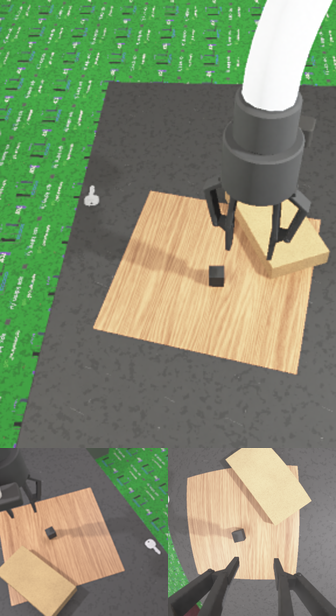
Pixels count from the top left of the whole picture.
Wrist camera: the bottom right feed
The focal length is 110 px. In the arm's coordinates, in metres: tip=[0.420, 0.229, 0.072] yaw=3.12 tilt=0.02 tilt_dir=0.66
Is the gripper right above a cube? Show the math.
Cube: at (238, 535)
Spot straight below the gripper: (260, 541)
Error right in the image ≈ -0.041 m
Error up in the image ≈ 0.016 m
Image right, in the arm's axes = (cos(yaw), sin(yaw)) = (cos(3.12), sin(3.12)) = (-1.000, 0.022)
Image up, in the arm's axes = (-sin(yaw), cos(yaw)) = (-0.022, -1.000)
Move = error right × image right + error up × image up = -0.041 × (-1.000, 0.022) + 0.016 × (-0.022, -1.000) = (0.041, -0.017) m
Goal = tip + move = (0.420, 0.229) + (0.041, -0.017) = (0.461, 0.212) m
Distance to move = √(0.041² + (-0.017)²) = 0.044 m
Lined up (within 0.02 m)? 0.044 ≥ 0.02, so no
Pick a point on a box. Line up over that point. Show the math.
Box: at (269, 482)
Spot straight below the gripper: (260, 541)
Error right in the image ≈ 0.015 m
Error up in the image ≈ 0.117 m
Image right, in the arm's axes = (cos(yaw), sin(yaw)) = (cos(3.12), sin(3.12)) = (-1.000, 0.022)
Image up, in the arm's axes = (-sin(yaw), cos(yaw)) = (-0.022, -1.000)
Move = error right × image right + error up × image up = 0.015 × (-1.000, 0.022) + 0.117 × (-0.022, -1.000) = (-0.018, -0.117) m
Goal = tip + move = (0.420, 0.229) + (-0.018, -0.117) = (0.402, 0.112) m
Distance to move = √((-0.018)² + (-0.117)²) = 0.118 m
Already lined up (within 0.02 m)? 0.118 ≥ 0.02, so no
